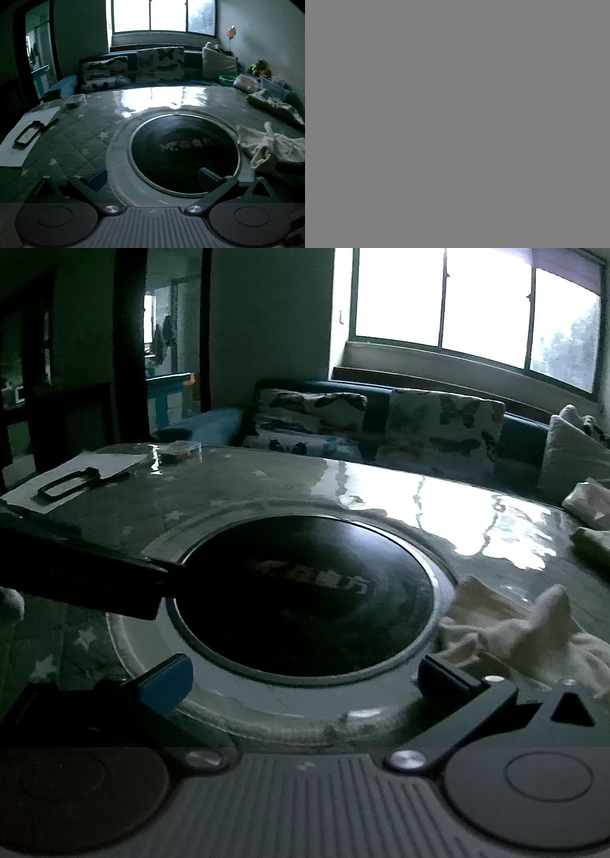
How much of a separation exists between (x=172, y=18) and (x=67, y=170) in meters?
2.824

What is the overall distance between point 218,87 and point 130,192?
562 millimetres

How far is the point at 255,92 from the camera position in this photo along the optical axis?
48.3cm

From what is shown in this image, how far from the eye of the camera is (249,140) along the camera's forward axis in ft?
0.872

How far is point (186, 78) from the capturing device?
166.8 centimetres

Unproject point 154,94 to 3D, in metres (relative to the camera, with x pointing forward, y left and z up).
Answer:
(0.473, -0.002, 0.137)

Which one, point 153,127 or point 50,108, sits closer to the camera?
point 153,127

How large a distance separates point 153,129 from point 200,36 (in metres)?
2.691

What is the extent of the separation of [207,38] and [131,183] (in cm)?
291.1

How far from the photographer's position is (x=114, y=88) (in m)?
1.417

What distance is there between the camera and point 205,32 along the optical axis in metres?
2.132

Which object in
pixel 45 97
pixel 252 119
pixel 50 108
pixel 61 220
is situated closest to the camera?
pixel 61 220

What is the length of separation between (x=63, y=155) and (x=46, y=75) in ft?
11.201

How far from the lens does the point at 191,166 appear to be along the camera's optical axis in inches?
9.11

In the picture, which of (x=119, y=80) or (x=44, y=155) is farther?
(x=119, y=80)

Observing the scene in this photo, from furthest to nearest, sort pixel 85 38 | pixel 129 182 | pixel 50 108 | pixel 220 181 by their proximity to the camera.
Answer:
pixel 85 38 > pixel 50 108 > pixel 129 182 > pixel 220 181

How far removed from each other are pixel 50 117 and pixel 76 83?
1.245 metres

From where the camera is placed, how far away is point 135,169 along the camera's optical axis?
8.93 inches

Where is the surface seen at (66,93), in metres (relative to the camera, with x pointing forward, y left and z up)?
(1.123, 0.827, 0.390)

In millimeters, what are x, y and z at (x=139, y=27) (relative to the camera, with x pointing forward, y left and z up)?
(1979, 250, 1884)

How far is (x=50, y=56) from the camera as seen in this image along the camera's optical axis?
2.548 m

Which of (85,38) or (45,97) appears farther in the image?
(85,38)

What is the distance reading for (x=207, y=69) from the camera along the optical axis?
1636mm
